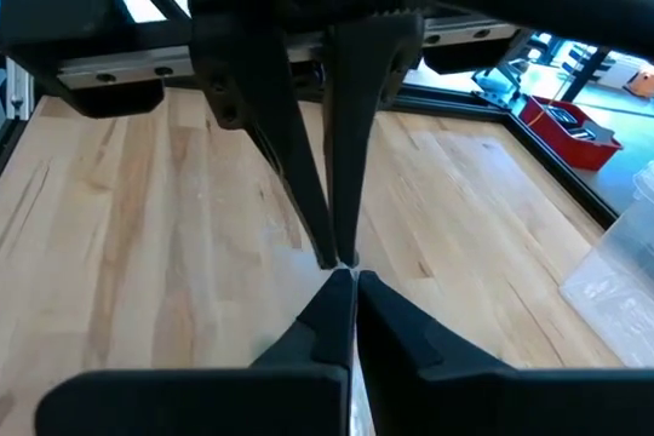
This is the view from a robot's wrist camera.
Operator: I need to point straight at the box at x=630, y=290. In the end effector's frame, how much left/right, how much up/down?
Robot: 28.5 centimeters to the right, 13.8 centimeters down
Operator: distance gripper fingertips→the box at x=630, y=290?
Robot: roughly 38.9 centimeters
